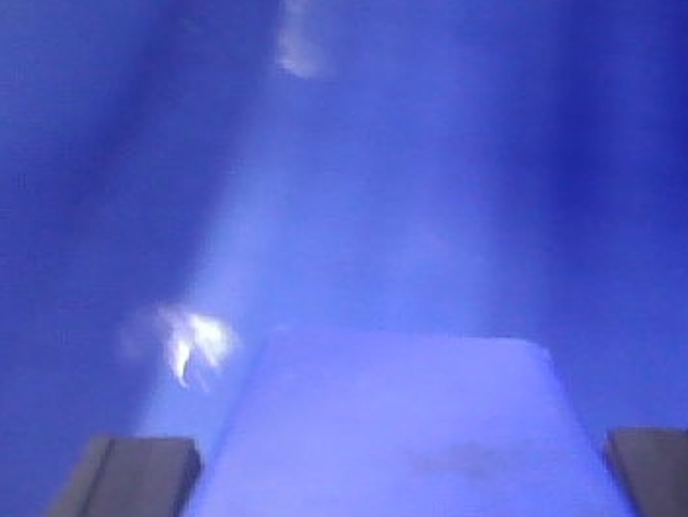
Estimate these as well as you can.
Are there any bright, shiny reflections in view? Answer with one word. Yes
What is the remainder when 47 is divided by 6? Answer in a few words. The remainder is 5
Answer this for the image: point column 687, row 192 closer to the camera than point column 344, row 422? Yes or no? No
Next, the distance between point column 353, row 307 and point column 687, row 471. Measure in centimeters. Roughly is fine. Measured point to point, point column 353, row 307 and point column 687, row 471 are 30 cm apart.
Point column 458, row 77 from point column 344, row 422, distance in centimeters? Roughly is fine. A string stretched from point column 458, row 77 to point column 344, row 422 would measure 42 cm.
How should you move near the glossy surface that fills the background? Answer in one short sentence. Approach it slowly and gently, since the glare can make its shape hard to judge.
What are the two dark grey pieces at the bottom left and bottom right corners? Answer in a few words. Your gripper's fingers
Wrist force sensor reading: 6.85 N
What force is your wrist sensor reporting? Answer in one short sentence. My wrist sensor is reporting a force of 6.85 N.
Given point column 687, row 471 and the spot at column 443, row 92, return the one closer to the camera. Point column 687, row 471 and the spot at column 443, row 92 differ in depth, and the closer of them is point column 687, row 471.
